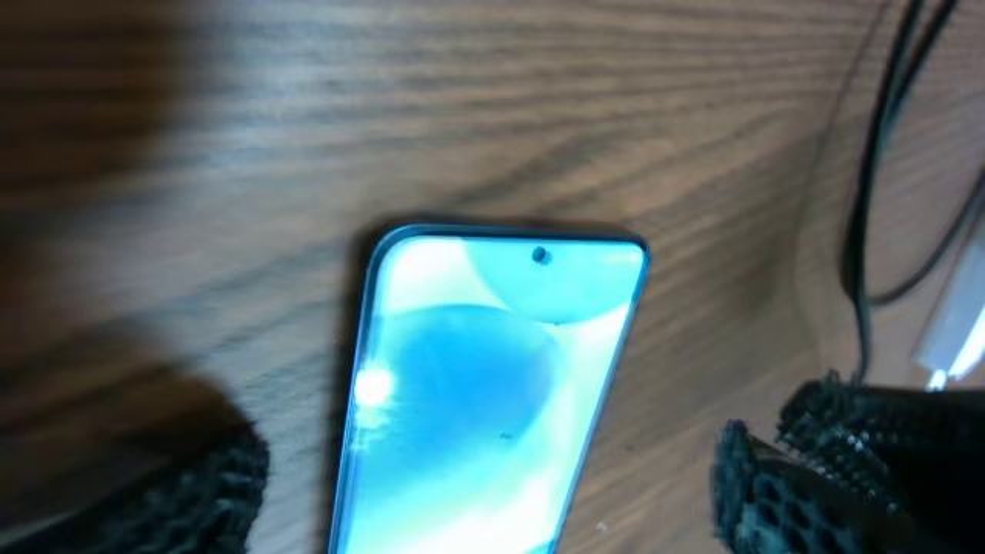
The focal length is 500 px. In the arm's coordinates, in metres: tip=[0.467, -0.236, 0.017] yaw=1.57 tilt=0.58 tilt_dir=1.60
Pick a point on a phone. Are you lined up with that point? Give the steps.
Phone: at (500, 302)
Spot straight below the gripper: (441, 398)
Gap right in the image ≈ 0.015 m
Gap up in the image ≈ 0.020 m
Image right, in the arm's axes = (cos(yaw), sin(yaw)) = (cos(1.57), sin(1.57)) = (0.001, 1.000)
Image up, in the arm's axes = (-sin(yaw), cos(yaw)) = (-1.000, 0.001)
Move = gap right * image right + gap up * image up = 0.015 * (0.001, 1.000) + 0.020 * (-1.000, 0.001) = (-0.020, 0.015) m
New position = tip + move = (0.467, -0.236) + (-0.020, 0.015) = (0.447, -0.221) m
Distance to move = sqrt((-0.020)^2 + 0.015^2) = 0.025 m
Lined up (within 0.02 m)? 0.025 >= 0.02, so no
